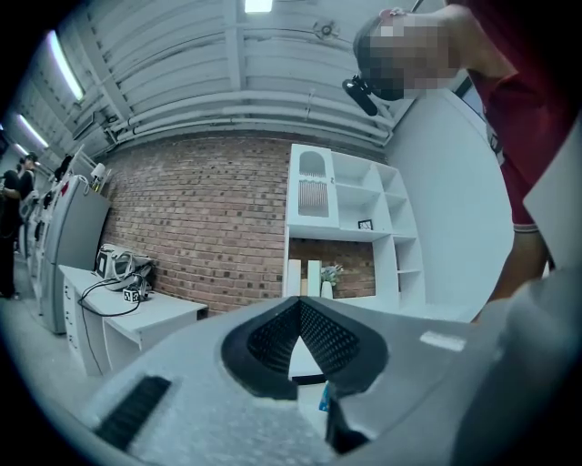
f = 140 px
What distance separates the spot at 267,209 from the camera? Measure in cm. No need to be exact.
109
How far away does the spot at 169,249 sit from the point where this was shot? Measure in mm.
893
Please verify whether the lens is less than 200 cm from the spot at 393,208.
yes
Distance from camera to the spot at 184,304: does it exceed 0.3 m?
yes
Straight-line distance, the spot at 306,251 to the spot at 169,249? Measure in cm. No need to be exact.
112
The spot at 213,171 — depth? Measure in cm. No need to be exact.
114
